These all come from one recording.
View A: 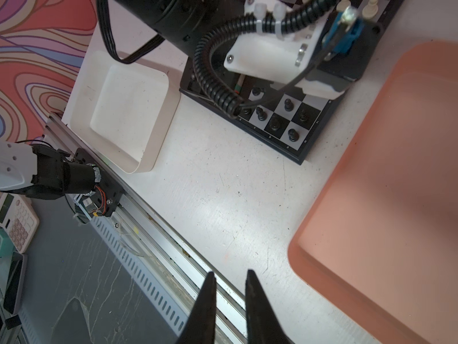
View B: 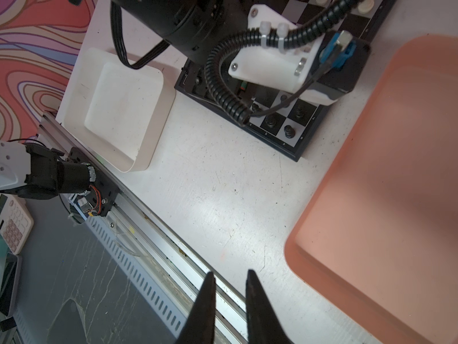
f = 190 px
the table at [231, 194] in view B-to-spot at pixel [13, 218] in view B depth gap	24.2cm
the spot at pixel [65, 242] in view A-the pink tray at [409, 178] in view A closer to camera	the pink tray at [409, 178] in view A
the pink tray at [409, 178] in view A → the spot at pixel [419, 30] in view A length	16.7cm
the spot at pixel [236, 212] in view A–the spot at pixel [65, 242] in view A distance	47.2cm
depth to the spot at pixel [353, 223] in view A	23.8cm
